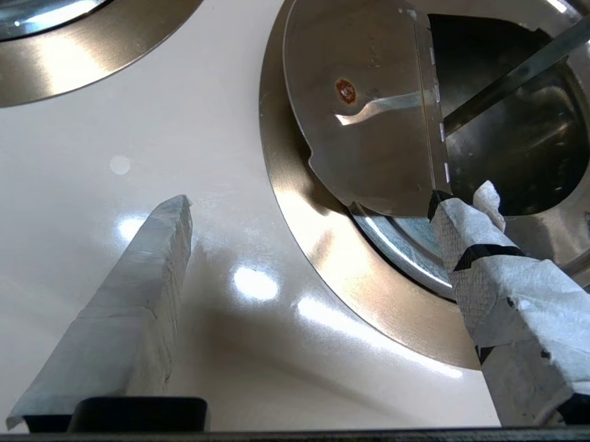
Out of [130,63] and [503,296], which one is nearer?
[503,296]

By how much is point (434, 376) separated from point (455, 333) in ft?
0.081

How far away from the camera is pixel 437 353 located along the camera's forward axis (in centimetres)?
20.4

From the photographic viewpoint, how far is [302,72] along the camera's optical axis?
0.201m

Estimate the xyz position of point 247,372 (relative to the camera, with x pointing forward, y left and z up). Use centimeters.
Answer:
(18.6, 2.3, -7.2)

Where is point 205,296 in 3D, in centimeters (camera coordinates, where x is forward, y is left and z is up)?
(18.6, 4.2, -3.6)

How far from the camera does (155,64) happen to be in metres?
0.197

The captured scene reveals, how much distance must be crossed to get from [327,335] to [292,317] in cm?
2.0

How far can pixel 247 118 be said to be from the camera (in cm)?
20.4

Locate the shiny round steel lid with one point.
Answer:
[365,123]

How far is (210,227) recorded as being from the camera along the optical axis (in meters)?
0.190

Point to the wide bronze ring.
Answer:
(317,245)

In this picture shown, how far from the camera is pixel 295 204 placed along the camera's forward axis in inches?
7.81

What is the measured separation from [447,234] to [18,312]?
0.178 metres

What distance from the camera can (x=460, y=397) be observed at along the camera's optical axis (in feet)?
0.674

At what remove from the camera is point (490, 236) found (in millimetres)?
103

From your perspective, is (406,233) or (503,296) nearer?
(503,296)

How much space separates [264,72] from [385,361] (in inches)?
6.47
